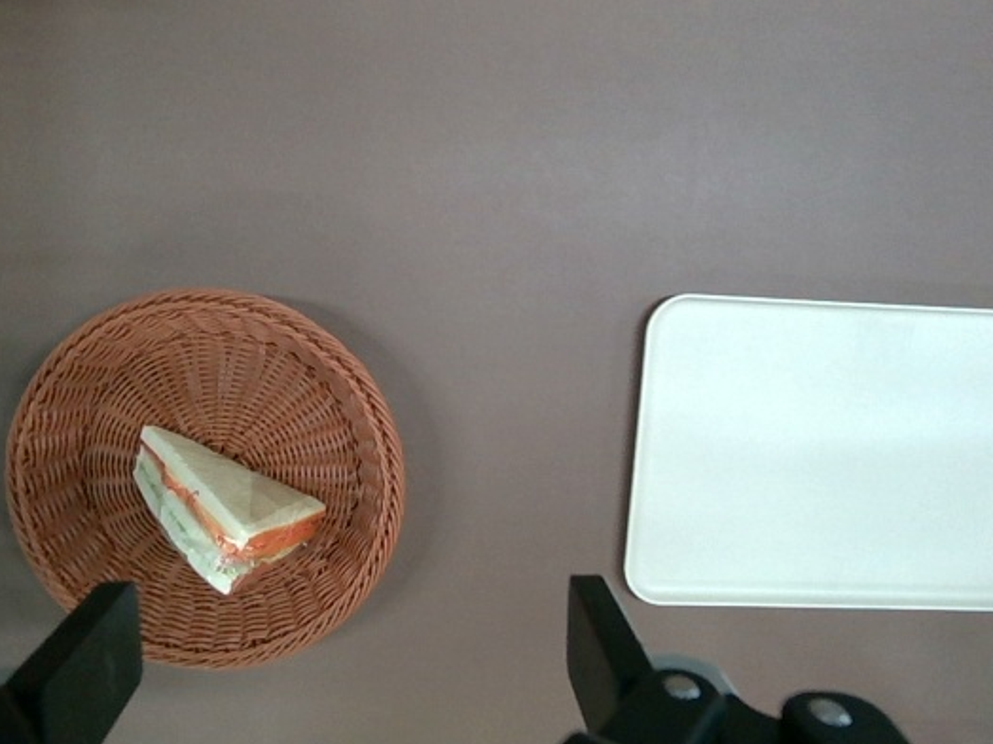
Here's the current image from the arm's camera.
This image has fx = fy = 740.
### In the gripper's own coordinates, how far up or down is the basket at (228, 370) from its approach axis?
Down by 1.4 in

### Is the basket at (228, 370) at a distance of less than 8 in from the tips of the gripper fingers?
No

